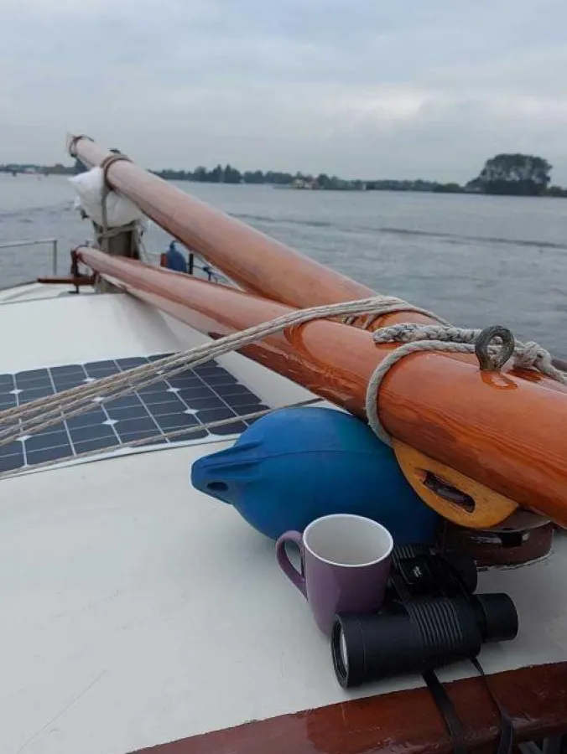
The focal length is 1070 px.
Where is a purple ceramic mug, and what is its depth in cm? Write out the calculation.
Position in the image: (340, 565)
Edges: (299, 591), (389, 532)
Size in pixels = sqrt((389 - 299)^2 + (591 - 532)^2) = 108 px
Physical size ≈ 10.4 cm
Distance = focal length * physical size / size in pixels = 1070 * 10.4 / 108 = 103.0 cm
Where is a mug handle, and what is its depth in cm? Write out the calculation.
Position in the image: (286, 560)
Edges: (285, 531), (305, 597)
Size in pixels = sqrt((305 - 285)^2 + (597 - 531)^2) = 69 px
Physical size ≈ 7.0 cm
Distance = focal length * physical size / size in pixels = 1070 * 7.0 / 69 = 108.6 cm
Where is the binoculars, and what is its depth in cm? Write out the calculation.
Position in the image: (421, 620)
Edges: (332, 657), (507, 595)
Size in pixels = sqrt((507 - 332)^2 + (657 - 595)^2) = 186 px
Physical size ≈ 17.3 cm
Distance = focal length * physical size / size in pixels = 1070 * 17.3 / 186 = 99.5 cm
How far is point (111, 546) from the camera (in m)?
1.23
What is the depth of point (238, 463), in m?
1.13
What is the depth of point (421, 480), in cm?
105.0
